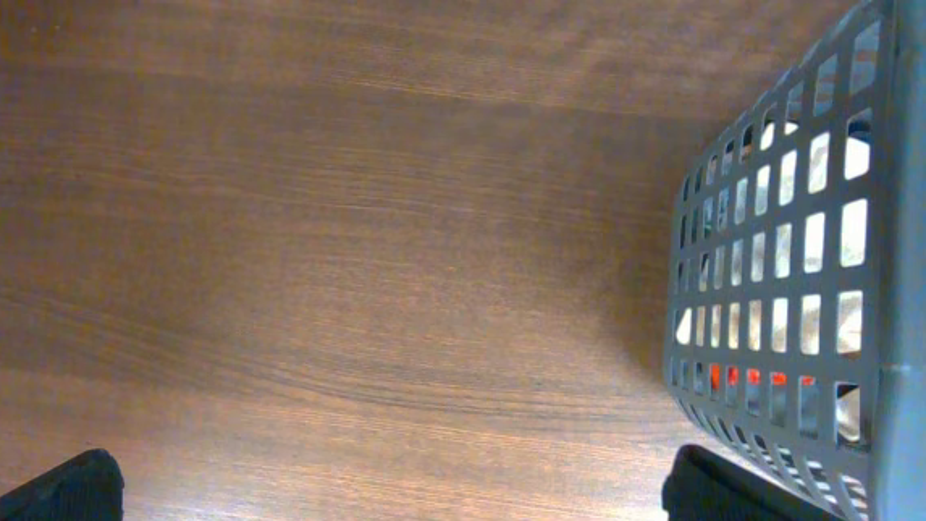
(1) Give the lateral move that would center the gripper on the laundry basket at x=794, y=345.
Solution: Roughly 16.3 cm to the right.
(2) In the direction the gripper is pointing, how far off is the laundry basket?
Solution: Roughly 11.8 cm ahead of the tips.
